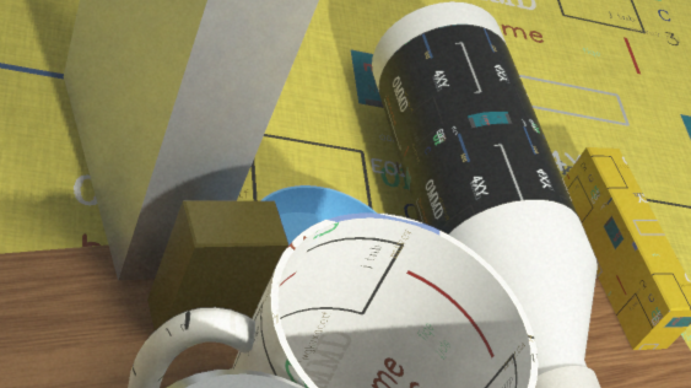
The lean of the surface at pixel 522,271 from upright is 50°.
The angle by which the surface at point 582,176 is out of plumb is 0°.
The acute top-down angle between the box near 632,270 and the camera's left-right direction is 74°.
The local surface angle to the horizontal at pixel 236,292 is 90°.
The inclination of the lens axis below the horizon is 43°.
